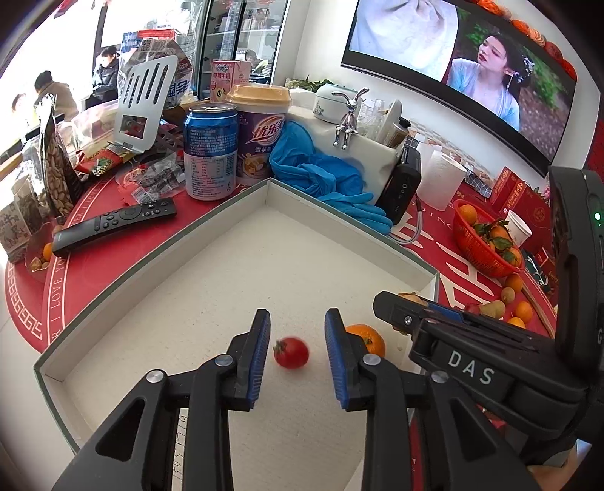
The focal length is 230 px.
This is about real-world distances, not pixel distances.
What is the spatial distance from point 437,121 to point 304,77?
116.1 centimetres

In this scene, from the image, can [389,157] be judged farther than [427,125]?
No

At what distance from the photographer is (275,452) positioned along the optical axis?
0.105m

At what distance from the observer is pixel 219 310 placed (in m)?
0.167

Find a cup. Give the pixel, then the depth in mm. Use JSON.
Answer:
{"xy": [261, 132], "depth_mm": 245}

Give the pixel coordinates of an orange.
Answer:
(368,337)

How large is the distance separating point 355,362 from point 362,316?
0.397 ft

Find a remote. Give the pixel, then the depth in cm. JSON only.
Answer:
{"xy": [113, 225], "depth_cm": 18.5}

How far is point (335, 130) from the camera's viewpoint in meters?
0.253

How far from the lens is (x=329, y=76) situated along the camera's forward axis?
4.806 feet

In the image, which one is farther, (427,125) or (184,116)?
(427,125)

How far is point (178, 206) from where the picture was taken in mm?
245

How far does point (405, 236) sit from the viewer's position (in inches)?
11.66

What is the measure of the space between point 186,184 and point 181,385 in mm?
249

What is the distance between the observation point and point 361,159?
26.3 cm

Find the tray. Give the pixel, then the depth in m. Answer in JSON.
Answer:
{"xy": [242, 264], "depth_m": 0.202}

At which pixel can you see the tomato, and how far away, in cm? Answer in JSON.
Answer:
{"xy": [291, 352], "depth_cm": 13.6}

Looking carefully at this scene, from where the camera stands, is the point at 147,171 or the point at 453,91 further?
the point at 453,91

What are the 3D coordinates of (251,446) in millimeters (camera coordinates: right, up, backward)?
(-27, -115, -105)

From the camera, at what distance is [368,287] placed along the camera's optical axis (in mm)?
213

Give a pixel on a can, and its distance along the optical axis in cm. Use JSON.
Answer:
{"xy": [210, 151], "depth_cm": 21.3}

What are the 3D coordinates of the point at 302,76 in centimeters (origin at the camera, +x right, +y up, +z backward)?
(5.9, 158.2, -156.1)

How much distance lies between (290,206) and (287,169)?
51 millimetres
